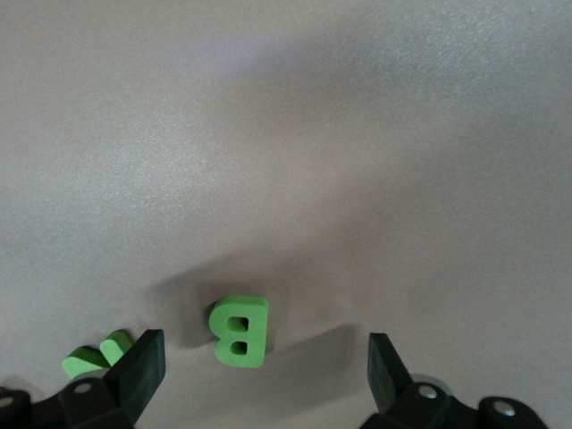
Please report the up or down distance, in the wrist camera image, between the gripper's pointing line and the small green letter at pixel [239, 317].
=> up: 1.8 centimetres
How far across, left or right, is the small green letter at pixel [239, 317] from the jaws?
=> left: 1.2 centimetres
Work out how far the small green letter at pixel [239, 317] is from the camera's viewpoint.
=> 15.8 centimetres
